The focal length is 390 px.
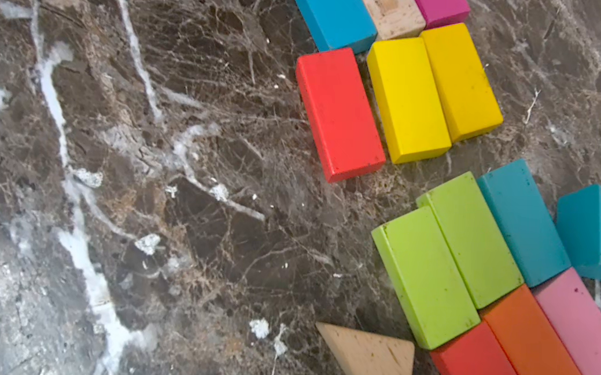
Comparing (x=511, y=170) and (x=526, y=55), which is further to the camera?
(x=526, y=55)

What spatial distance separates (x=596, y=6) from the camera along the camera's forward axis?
0.857 ft

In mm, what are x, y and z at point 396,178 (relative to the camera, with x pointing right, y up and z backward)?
(53, 4, -210)

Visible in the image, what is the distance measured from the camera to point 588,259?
0.606ft

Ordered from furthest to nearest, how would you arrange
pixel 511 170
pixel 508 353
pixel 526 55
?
1. pixel 526 55
2. pixel 511 170
3. pixel 508 353

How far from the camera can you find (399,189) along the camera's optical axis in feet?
0.68

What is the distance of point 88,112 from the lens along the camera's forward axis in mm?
199

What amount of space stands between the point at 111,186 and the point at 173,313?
63 millimetres

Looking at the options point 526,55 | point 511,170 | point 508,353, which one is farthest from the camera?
point 526,55

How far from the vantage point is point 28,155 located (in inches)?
7.48

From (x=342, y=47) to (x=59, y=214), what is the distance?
0.16m

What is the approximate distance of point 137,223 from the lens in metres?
0.19

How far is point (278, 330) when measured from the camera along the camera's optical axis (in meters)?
0.18

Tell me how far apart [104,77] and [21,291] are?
9.9 cm

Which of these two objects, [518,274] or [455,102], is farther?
[455,102]

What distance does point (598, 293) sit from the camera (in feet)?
0.68

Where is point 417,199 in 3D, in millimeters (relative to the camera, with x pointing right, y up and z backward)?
(62, -6, -200)

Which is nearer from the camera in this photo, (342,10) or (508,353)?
(508,353)

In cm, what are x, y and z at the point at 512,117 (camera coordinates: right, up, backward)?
(12.8, 3.9, -22.9)

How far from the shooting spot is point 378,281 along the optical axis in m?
0.19

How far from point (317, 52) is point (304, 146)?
0.173ft

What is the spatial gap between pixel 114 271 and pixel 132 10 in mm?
124

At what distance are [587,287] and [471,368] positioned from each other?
0.309 ft
